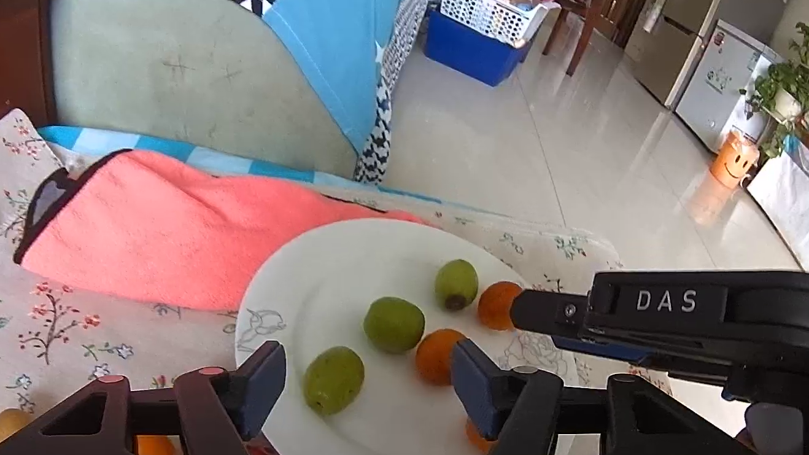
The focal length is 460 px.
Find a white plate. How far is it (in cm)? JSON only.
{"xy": [321, 270], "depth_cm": 28.2}
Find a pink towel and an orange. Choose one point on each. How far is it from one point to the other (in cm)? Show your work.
Pink towel: at (174, 233), depth: about 26.1 cm
Orange: at (436, 356), depth: about 23.6 cm
Difference across the image: about 16.7 cm
Depth difference = 26.1 - 23.6 = 2.5 cm
Distance = sqrt(difference across the image^2 + depth difference^2) = sqrt(16.7^2 + 2.5^2) = 16.9 cm
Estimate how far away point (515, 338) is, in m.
0.29
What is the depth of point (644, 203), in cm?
134.2
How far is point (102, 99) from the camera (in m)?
0.37
